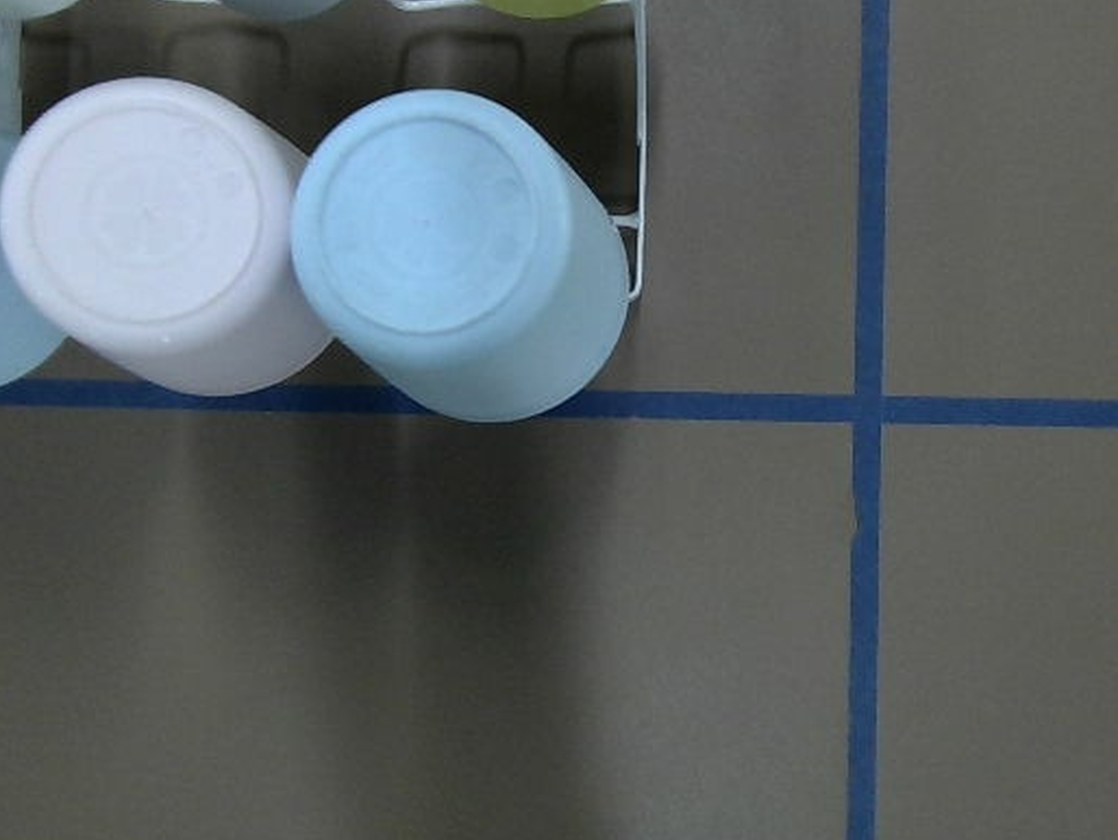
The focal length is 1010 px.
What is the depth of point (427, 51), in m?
0.363
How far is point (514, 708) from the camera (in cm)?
35.4
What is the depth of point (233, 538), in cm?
35.8
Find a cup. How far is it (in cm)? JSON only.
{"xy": [146, 199], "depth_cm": 20.1}
